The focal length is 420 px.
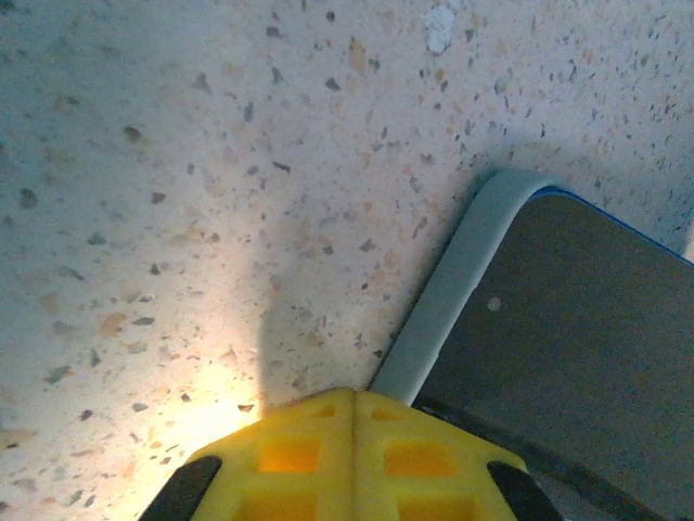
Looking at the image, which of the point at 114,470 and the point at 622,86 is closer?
the point at 114,470

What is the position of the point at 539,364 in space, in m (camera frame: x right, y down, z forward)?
(0.049, 0.027, 0.108)

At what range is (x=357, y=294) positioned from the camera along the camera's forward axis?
8.4cm

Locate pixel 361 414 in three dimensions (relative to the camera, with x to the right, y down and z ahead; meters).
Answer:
(0.003, 0.028, 0.077)

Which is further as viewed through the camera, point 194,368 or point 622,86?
point 622,86

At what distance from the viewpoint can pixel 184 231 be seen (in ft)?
0.198

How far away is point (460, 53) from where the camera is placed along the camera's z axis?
7.9 centimetres

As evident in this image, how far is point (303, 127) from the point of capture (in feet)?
0.214

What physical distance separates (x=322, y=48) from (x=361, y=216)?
0.029m

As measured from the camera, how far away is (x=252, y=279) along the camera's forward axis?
69 millimetres

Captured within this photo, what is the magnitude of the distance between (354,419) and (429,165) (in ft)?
0.165

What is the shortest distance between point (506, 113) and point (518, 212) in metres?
0.022

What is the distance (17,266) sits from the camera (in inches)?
1.97

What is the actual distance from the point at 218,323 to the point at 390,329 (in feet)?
0.131

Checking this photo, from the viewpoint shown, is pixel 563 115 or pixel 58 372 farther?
pixel 563 115

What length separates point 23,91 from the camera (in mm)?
45

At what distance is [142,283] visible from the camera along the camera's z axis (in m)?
0.059
